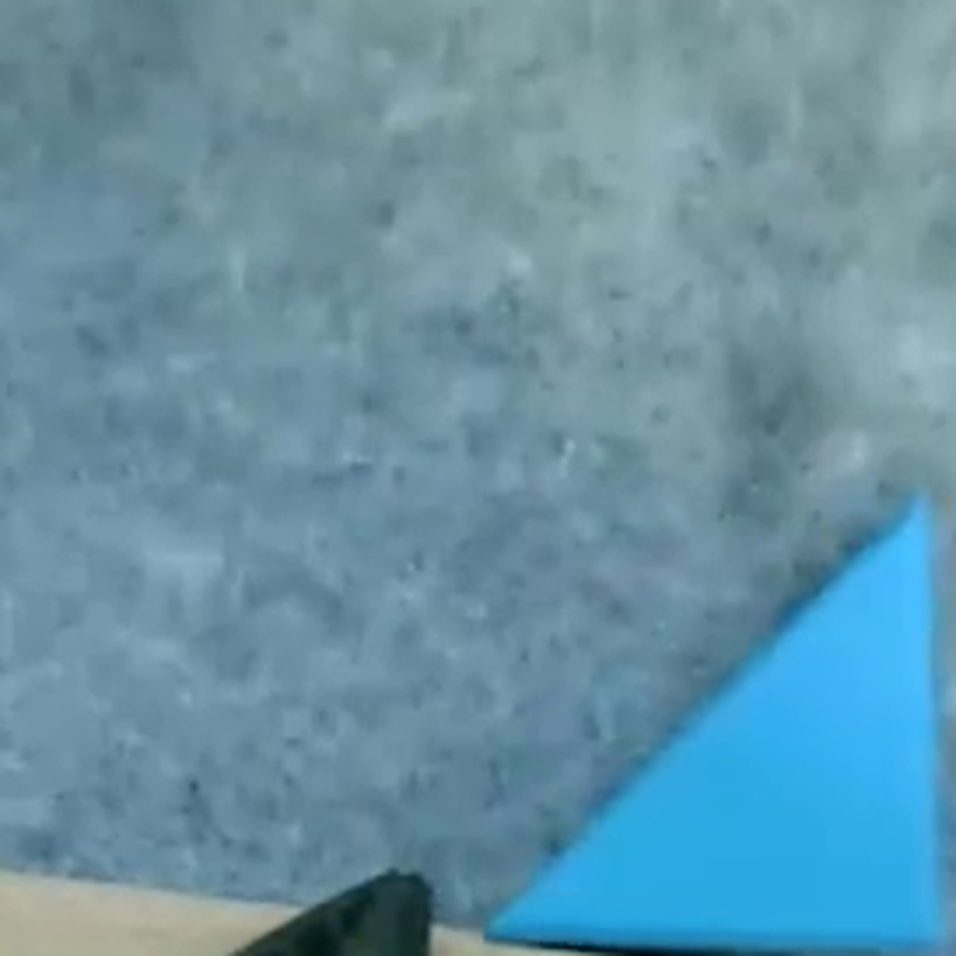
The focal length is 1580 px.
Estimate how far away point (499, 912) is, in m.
0.129
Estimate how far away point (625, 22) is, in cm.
13.5
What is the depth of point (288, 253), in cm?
13.6
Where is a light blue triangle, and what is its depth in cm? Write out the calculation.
Position in the image: (775, 831)
Opposite edges: (702, 713), (927, 943)
Span in pixels = √((927 − 702)² + (943 − 713)²) = 322 px
Physical span ≈ 2.3 cm
Depth = focal length × physical span ÷ span in pixels = 1580 × 2.3 ÷ 322 = 11.3 cm
